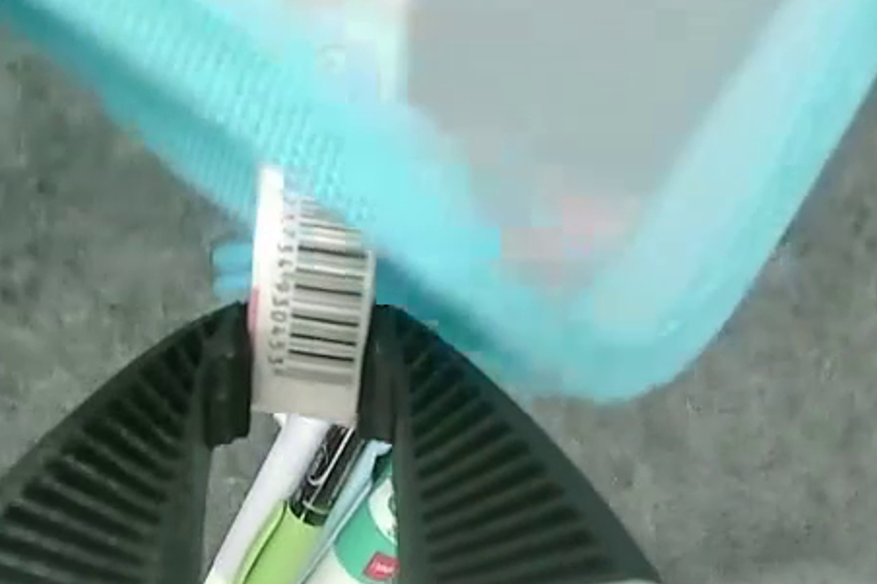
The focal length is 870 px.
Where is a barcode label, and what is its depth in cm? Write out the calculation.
Location: (313, 293)
Edges: (305, 414), (318, 206)
Size in pixels = √((318 - 305)² + (414 - 206)²) = 208 px
Actual size ≈ 3.2 cm
Distance = focal length × actual size / size in pixels = 870 × 3.2 / 208 = 13.4 cm
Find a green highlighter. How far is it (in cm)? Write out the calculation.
Location: (282, 546)
Edges: (270, 518), (317, 542)
Size in pixels = √((317 - 270)² + (542 - 518)²) = 53 px
Actual size ≈ 1.5 cm
Distance = focal length × actual size / size in pixels = 870 × 1.5 / 53 = 24.6 cm
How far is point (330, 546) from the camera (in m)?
0.251
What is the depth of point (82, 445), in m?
0.099
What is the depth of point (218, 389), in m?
0.116
